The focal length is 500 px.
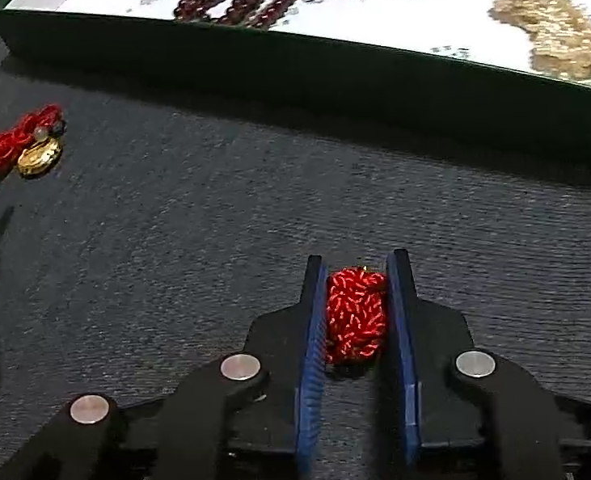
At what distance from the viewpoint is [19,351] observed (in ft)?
0.48

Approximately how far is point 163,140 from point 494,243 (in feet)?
0.40

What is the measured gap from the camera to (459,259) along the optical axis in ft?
0.45

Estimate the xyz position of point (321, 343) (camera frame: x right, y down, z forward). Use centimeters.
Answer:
(0.5, 2.1, 9.8)

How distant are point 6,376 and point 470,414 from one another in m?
0.15

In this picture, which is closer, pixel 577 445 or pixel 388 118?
pixel 577 445

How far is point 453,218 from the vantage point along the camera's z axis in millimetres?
143

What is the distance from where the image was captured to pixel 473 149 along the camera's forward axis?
0.15 m

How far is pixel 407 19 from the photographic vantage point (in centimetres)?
18.3

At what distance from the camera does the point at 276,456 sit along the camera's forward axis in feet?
0.23

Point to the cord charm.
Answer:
(29, 145)

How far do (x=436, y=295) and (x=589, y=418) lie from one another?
6.8cm

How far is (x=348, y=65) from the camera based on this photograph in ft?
0.46

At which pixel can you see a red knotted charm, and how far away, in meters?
[354,314], 0.123 meters

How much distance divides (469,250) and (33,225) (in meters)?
0.15

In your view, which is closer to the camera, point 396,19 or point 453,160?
point 453,160

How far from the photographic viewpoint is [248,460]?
0.228ft

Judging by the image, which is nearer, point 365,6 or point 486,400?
point 486,400

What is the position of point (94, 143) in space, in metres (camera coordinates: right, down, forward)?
(-0.080, -0.035, 0.184)
